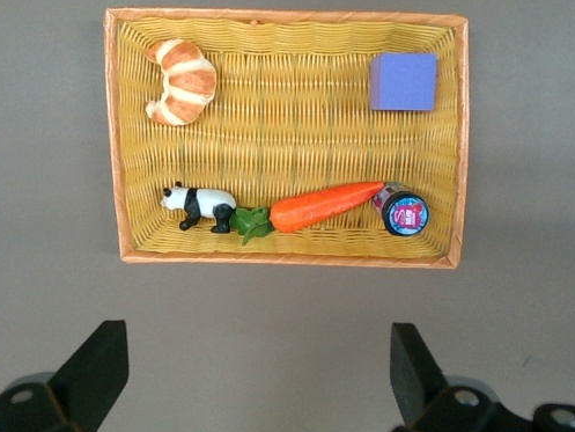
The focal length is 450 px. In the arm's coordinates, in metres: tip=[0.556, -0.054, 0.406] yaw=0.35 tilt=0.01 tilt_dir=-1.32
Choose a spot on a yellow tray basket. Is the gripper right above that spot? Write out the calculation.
Yellow tray basket: at (289, 127)
Going straight down, the gripper lands at: (279, 198)
Error right in the image ~ 0.014 m
Error up in the image ~ 0.085 m
Image right, in the arm's axes = (cos(yaw), sin(yaw)) = (cos(0.35), sin(0.35)) = (0.939, 0.343)
Image up, in the arm's axes = (-sin(yaw), cos(yaw)) = (-0.343, 0.939)
Move = error right * image right + error up * image up = 0.014 * (0.939, 0.343) + 0.085 * (-0.343, 0.939) = (-0.016, 0.085) m
New position = tip + move = (0.556, -0.054) + (-0.016, 0.085) = (0.540, 0.031) m
Length of the move = sqrt((-0.016)**2 + 0.085**2) = 0.086 m
Lined up (within 0.02 m)? 0.086 >= 0.02, so no
